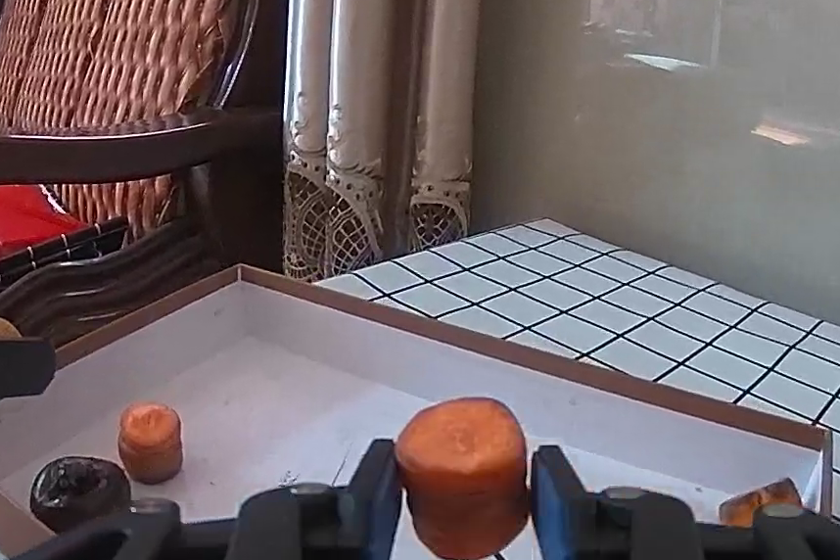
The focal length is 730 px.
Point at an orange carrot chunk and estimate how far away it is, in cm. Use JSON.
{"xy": [466, 475], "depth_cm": 13.0}
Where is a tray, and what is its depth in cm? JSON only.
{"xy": [583, 406], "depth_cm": 33.7}
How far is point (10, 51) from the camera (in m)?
1.562
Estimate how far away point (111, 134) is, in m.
0.660
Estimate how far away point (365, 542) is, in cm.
9.5
